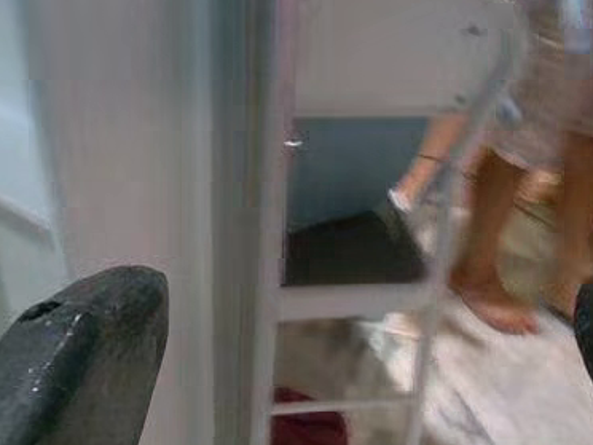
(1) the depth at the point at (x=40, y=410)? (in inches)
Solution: 2.4
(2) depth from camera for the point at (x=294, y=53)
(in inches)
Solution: 12.0
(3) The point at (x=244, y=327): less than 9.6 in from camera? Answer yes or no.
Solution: No
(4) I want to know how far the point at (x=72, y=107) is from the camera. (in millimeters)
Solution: 274
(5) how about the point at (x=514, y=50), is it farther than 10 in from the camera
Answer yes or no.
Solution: Yes
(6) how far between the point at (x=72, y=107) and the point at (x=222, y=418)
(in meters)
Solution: 0.237
